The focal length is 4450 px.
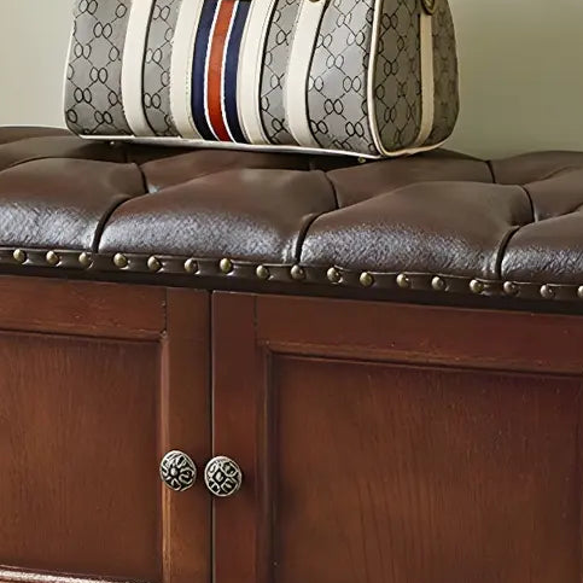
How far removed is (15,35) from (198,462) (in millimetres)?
1134

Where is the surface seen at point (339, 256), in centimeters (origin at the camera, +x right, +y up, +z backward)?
(5, 3, -423)

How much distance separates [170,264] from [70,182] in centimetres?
20

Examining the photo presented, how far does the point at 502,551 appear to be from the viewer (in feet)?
14.1

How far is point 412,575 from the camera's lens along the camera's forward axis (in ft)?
14.3

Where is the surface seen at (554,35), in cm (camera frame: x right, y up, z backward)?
(30, 29, -503)

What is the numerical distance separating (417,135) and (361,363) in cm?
48

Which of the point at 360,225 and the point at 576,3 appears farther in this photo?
the point at 576,3

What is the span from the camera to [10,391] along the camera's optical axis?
4610 millimetres

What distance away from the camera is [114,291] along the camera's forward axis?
4.47 metres

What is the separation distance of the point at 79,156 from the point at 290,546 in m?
0.61

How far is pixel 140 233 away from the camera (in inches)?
172

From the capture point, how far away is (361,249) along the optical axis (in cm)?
422

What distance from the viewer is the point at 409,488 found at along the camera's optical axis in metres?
4.34

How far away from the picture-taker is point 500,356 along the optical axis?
167 inches

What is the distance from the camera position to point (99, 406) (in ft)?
14.9

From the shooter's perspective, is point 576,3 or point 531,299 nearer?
point 531,299

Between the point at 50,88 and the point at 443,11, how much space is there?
0.82m

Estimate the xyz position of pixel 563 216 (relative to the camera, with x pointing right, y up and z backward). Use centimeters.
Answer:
(26, 7, -423)

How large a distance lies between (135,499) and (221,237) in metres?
0.35
